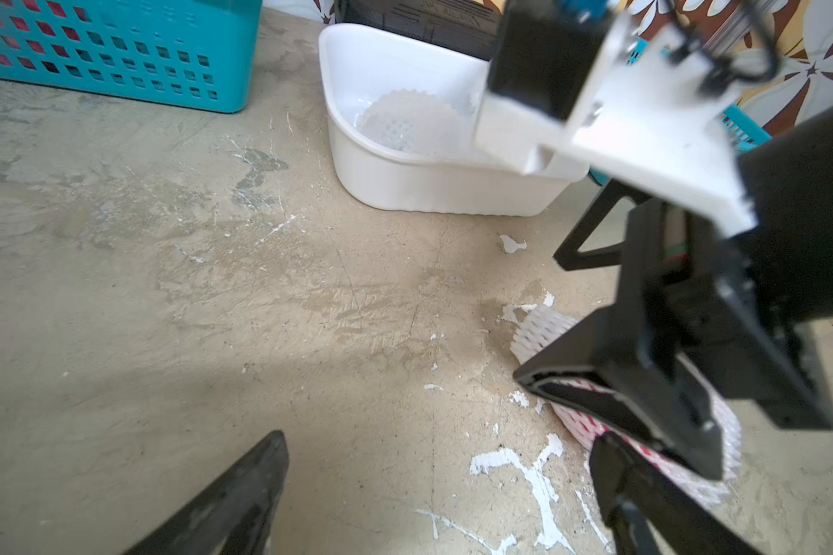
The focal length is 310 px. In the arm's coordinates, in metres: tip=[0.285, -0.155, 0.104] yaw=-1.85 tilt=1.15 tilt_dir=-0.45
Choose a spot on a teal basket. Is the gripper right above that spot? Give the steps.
Teal basket: pixel (171, 52)
Where the gripper would land: (379, 482)
Gap right in the image ~ -0.174 m
Gap up in the image ~ 0.212 m
Image right, in the arm's axes = (cos(yaw), sin(yaw)) = (cos(-1.85), sin(-1.85)) = (-0.276, -0.961)
Image up, in the arm's axes = (-sin(yaw), cos(yaw)) = (0.961, -0.276)
Move = gap right * image right + gap up * image up = -0.174 * (-0.276, -0.961) + 0.212 * (0.961, -0.276) = (0.252, 0.109) m
New position = tip + move = (0.285, -0.155) + (0.252, 0.109) = (0.537, -0.046) m
Length of the move = sqrt(0.252**2 + 0.109**2) = 0.275 m
Lined up (within 0.02 m)? 0.275 >= 0.02, so no
